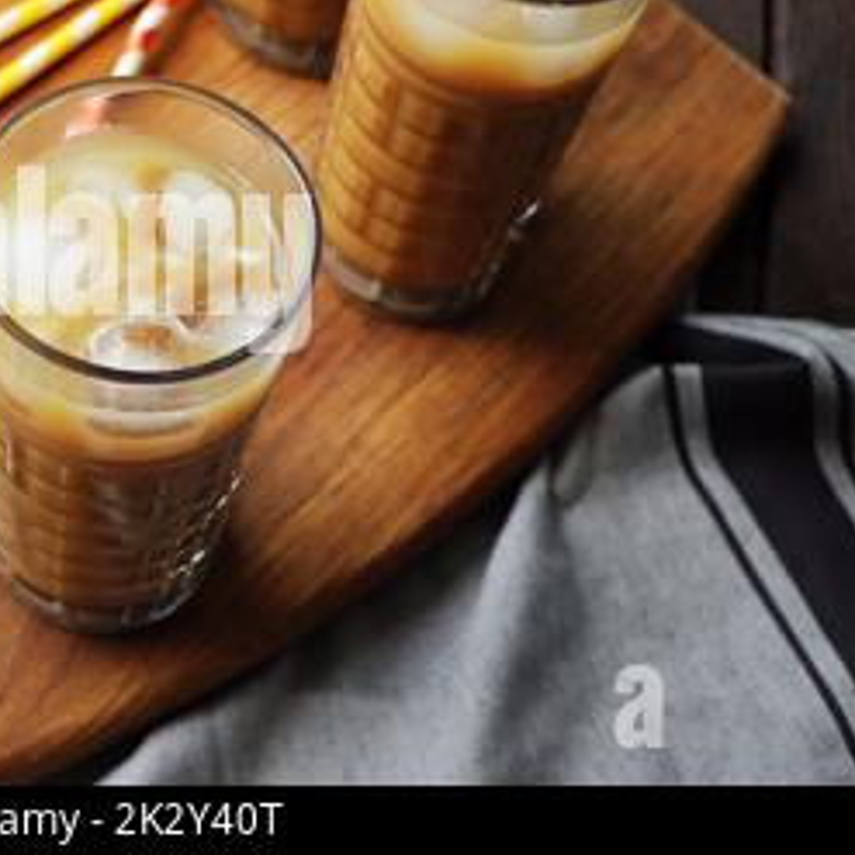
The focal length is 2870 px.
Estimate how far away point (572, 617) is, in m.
0.771
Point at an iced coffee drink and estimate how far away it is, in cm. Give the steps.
Position in the image: (129, 340)
Edge pixels: (88, 624), (164, 84)
Apparent span = sqrt((164 - 88)^2 + (624 - 84)^2) = 545 px
Physical span ≈ 13.0 cm
Depth = focal length * physical span / apparent span = 2870 * 13.0 / 545 = 68.5 cm
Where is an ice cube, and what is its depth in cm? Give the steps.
Position in the image: (140, 344)
Edge pixels: (88, 347), (188, 344)
Apparent span = sqrt((188 - 88)^2 + (347 - 344)^2) = 100 px
Physical span ≈ 2.3 cm
Depth = focal length * physical span / apparent span = 2870 * 2.3 / 100 = 66.0 cm
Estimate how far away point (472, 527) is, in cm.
79.0
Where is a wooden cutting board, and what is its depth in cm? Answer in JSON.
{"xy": [313, 444], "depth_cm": 77.7}
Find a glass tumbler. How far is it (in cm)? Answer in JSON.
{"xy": [479, 32], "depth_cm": 71.1}
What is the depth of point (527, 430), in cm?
78.3
